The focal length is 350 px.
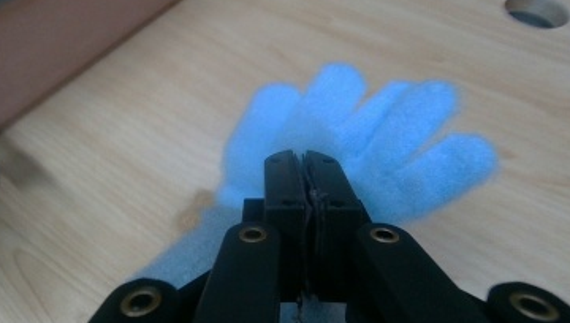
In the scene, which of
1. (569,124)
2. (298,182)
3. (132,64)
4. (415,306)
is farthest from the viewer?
(132,64)

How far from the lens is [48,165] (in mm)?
218

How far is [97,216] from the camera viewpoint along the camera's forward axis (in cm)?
19.9

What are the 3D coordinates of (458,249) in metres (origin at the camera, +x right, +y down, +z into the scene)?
(0.094, 0.048, 0.192)

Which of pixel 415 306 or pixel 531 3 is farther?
pixel 531 3

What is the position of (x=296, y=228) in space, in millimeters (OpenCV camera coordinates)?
(3, 16, 82)

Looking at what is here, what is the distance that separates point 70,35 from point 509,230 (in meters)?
0.314

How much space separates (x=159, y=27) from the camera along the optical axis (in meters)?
0.299

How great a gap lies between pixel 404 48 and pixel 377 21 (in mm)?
39

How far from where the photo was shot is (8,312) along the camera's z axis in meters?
0.168

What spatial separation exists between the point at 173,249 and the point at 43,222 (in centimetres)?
8.4

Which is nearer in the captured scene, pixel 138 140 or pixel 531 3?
pixel 138 140

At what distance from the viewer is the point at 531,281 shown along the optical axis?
0.600 feet

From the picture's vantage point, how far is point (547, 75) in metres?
0.266

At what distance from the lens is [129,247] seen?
0.189 metres

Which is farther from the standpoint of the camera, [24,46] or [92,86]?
[92,86]

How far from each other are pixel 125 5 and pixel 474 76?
0.277m

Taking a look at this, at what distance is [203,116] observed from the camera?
0.243 meters

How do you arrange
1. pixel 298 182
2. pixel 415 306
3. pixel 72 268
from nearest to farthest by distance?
pixel 415 306
pixel 298 182
pixel 72 268

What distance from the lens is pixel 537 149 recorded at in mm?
229

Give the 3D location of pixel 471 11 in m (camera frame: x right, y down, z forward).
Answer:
(0.161, -0.130, 0.309)

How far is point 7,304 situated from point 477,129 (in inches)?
11.77

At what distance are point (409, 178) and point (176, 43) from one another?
213mm
